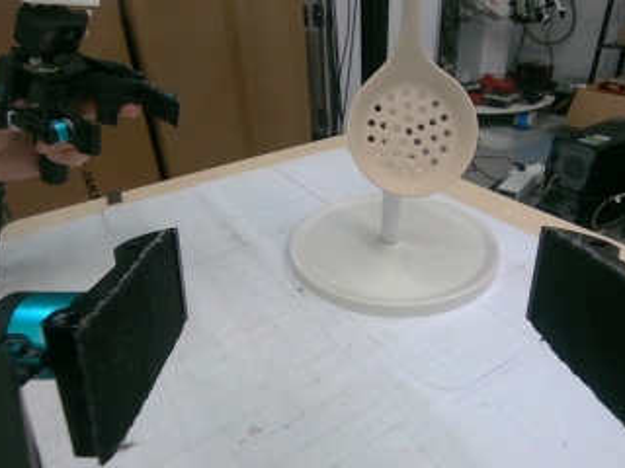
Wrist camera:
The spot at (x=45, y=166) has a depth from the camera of 0.375 meters.
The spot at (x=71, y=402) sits 0.064 meters from the camera.
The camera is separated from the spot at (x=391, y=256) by 0.411 meters.
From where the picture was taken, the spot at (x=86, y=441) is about 0.065 meters away.
